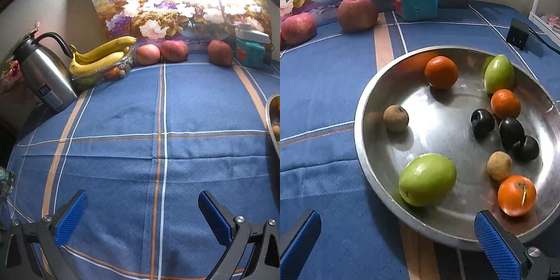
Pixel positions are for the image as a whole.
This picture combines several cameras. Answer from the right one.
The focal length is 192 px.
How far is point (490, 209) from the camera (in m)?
0.16
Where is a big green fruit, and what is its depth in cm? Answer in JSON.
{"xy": [427, 180], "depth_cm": 13.3}
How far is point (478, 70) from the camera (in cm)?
21.7
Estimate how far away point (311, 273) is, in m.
0.14
